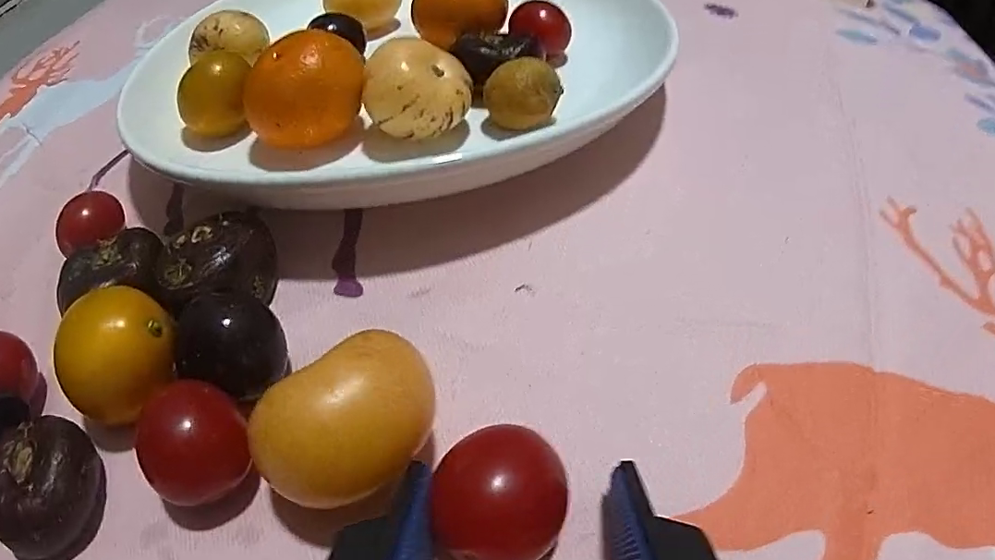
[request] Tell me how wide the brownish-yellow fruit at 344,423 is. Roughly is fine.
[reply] Just about 3 cm.
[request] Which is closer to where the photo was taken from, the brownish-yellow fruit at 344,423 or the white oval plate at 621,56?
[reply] Closer: the brownish-yellow fruit
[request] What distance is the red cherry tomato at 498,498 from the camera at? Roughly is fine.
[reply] 10 cm.
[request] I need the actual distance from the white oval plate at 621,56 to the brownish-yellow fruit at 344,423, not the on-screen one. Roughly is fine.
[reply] It's about 21 cm.
